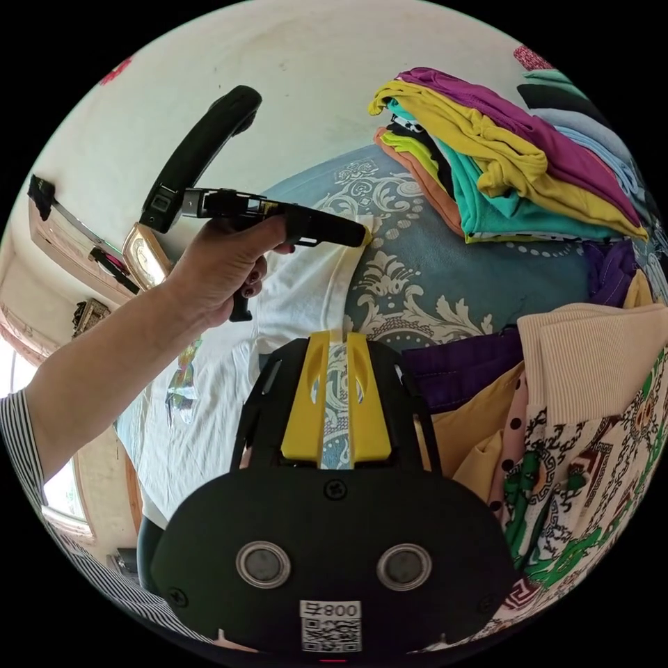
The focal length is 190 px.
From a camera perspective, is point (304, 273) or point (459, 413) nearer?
point (459, 413)

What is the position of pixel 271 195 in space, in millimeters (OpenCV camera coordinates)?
(-195, -431, 470)

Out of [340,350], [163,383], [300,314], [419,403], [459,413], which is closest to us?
[419,403]

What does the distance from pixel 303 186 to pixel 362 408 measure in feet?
1.780

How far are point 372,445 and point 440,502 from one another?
0.030m

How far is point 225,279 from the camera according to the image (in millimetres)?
126

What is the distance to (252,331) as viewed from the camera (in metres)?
0.261

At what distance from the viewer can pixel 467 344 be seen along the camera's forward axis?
0.130 m

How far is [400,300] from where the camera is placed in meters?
0.186

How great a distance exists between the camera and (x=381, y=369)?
91mm

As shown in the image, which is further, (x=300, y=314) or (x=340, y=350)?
(x=300, y=314)

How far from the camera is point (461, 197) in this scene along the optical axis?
4.28 inches

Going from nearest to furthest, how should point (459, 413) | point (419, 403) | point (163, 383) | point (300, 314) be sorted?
1. point (419, 403)
2. point (459, 413)
3. point (300, 314)
4. point (163, 383)

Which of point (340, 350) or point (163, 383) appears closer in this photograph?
point (340, 350)

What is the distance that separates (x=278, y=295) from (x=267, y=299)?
0.021 meters

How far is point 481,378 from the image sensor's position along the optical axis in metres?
0.115

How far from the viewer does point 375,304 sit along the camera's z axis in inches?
7.71

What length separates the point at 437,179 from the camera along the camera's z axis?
163mm

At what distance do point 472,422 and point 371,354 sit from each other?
0.080m

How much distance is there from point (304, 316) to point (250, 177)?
64.2 cm

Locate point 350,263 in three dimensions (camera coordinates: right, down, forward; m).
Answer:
(0.017, -0.093, 0.223)

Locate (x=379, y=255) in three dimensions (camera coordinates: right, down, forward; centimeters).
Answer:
(5.2, -10.4, 22.0)

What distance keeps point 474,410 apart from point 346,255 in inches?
8.35
